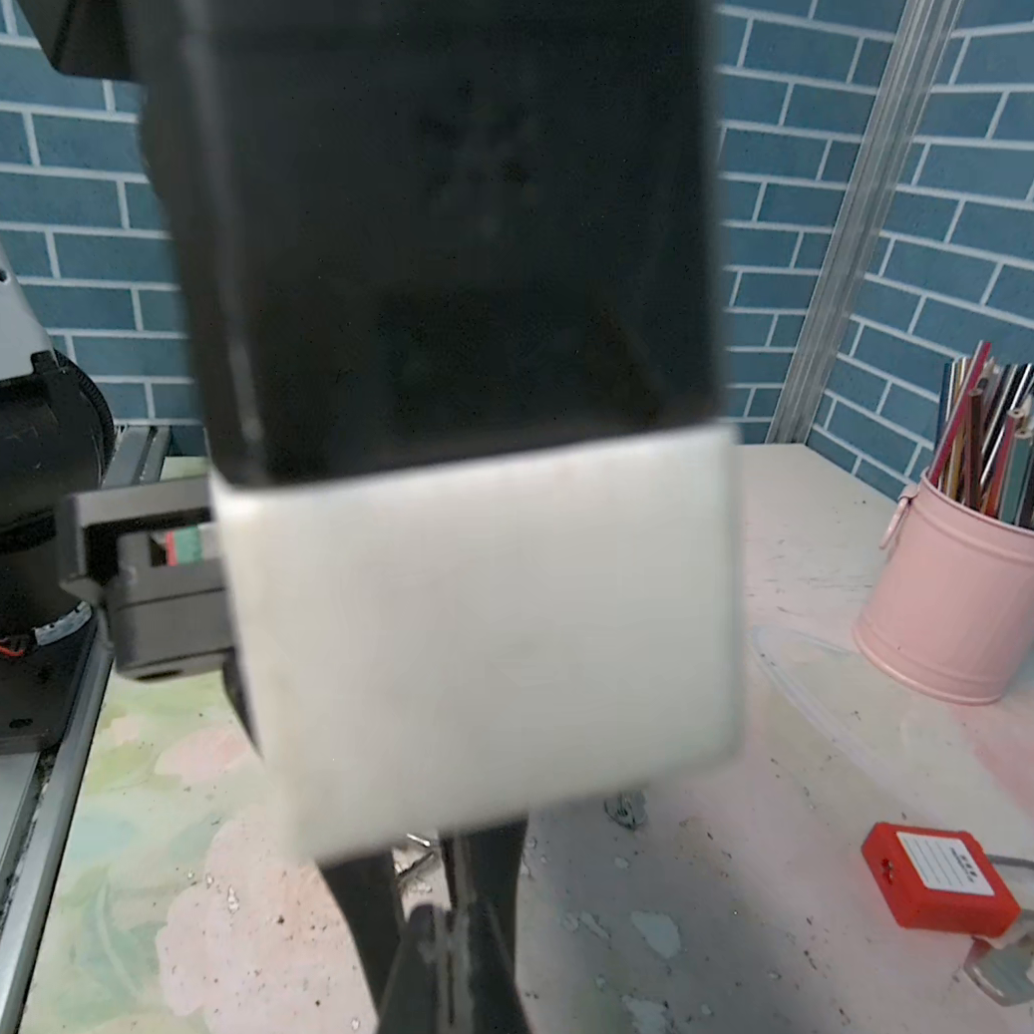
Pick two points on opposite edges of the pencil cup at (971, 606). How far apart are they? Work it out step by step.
True span: about 11.4 cm
Edges: (941, 698), (999, 522)
Apparent span = sqrt((999 - 941)^2 + (698 - 522)^2) = 185 px
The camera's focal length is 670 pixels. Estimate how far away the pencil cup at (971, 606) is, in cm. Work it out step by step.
Distance from the camera = focal length * true span / apparent span = 670 * 11.4 / 185 = 41.3 cm
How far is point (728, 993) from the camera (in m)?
0.271
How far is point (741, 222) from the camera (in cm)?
71.9
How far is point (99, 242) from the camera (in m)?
0.592
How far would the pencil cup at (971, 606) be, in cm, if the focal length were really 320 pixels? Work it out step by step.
Distance from the camera = focal length * true span / apparent span = 320 * 11.4 / 185 = 19.7 cm
